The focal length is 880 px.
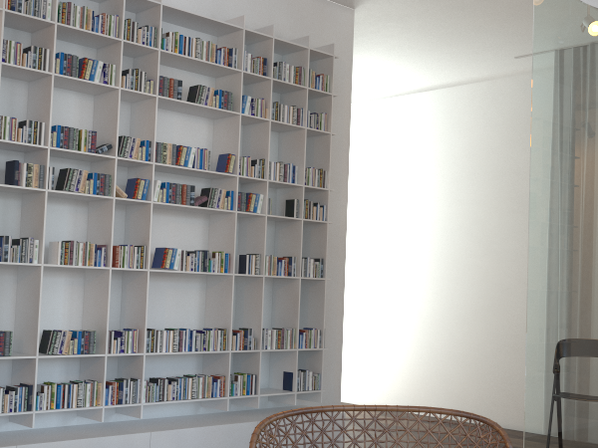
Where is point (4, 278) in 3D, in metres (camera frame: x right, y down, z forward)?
(-1.32, 0.24, 3.99)

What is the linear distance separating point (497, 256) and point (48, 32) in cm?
410

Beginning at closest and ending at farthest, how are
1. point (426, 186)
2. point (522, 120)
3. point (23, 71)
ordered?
point (23, 71) → point (522, 120) → point (426, 186)

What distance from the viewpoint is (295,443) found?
7.06 feet

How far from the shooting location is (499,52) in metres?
6.39

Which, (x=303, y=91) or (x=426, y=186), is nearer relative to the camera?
(x=303, y=91)

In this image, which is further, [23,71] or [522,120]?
[522,120]

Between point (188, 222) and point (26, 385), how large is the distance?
1.24m

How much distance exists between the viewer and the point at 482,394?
6.88 meters

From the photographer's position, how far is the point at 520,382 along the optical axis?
21.8 ft

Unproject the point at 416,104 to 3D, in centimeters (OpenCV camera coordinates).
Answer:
(102, -104, 764)

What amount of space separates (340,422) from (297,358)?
1.43 feet

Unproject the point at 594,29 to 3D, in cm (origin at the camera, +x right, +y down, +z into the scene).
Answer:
(94, -62, 278)

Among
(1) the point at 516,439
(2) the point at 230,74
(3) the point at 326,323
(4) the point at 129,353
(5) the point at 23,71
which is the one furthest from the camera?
(1) the point at 516,439

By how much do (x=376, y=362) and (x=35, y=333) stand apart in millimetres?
4349

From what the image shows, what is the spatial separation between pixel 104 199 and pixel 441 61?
11.2 feet

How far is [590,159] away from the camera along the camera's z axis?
108 inches

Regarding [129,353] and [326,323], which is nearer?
[129,353]

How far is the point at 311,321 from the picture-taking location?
5.09 m

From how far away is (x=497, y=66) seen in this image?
6.78m

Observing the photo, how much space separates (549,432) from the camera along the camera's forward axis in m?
2.78

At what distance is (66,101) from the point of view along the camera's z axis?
13.8ft

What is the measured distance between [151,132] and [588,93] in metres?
2.23
